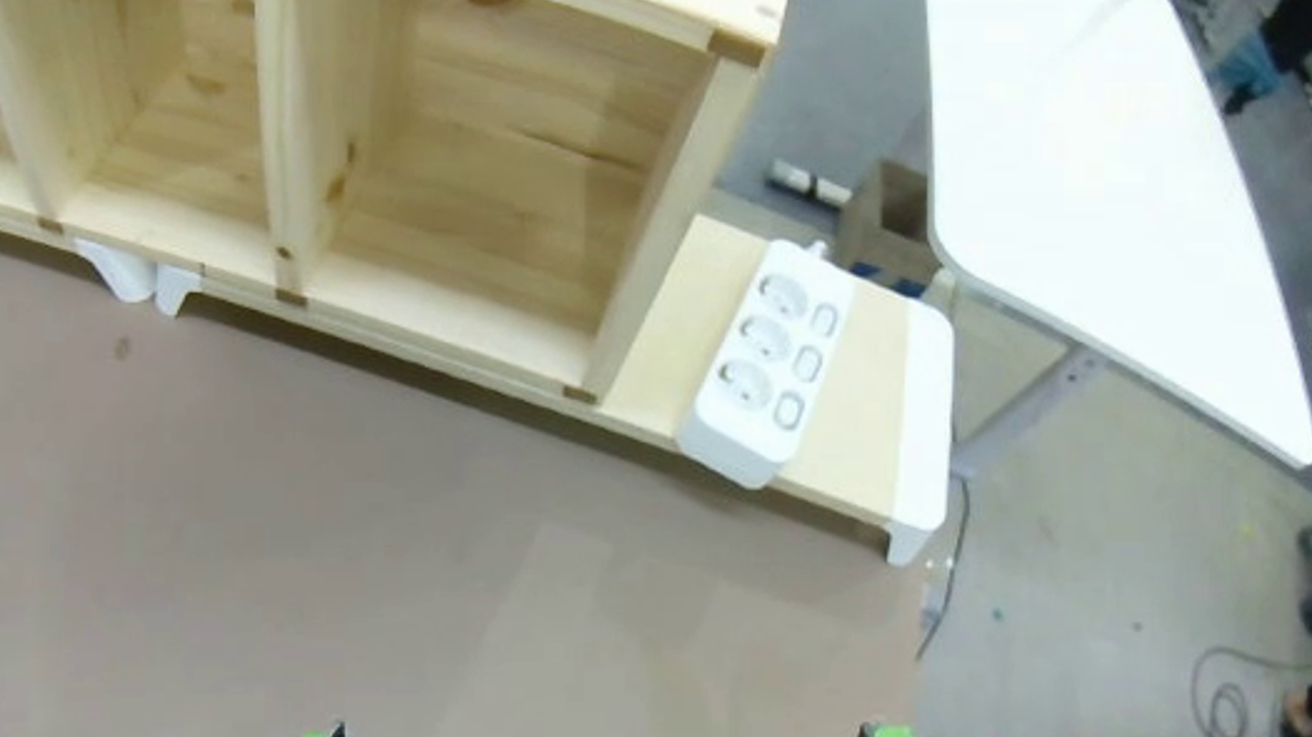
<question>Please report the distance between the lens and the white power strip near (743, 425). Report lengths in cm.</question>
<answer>That's 53.1 cm.</answer>
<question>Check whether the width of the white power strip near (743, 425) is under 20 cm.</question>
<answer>Yes.</answer>
